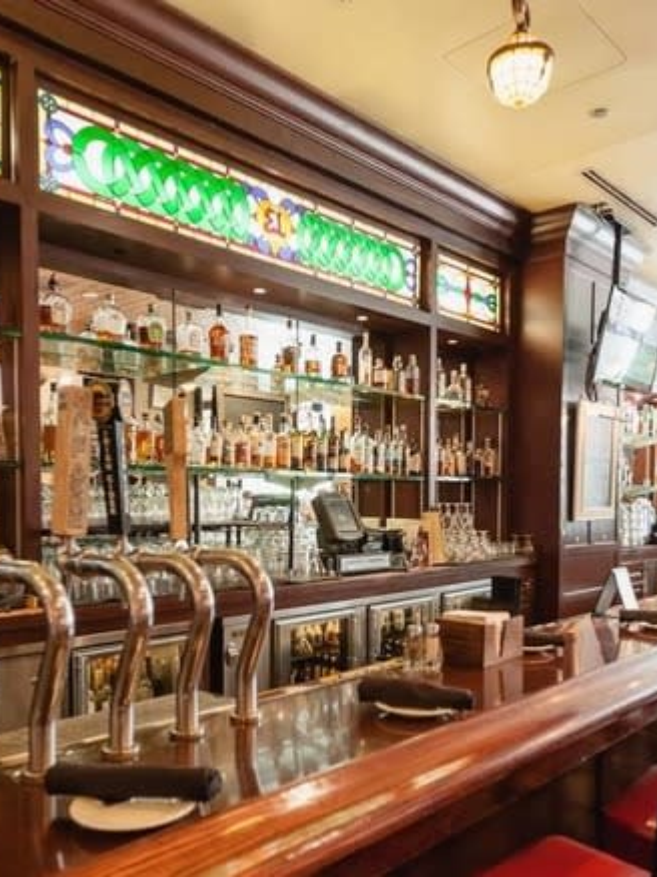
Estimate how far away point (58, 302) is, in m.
2.984
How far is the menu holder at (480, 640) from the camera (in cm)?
181.7
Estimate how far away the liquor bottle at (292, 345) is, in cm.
395.7
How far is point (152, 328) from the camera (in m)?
3.355
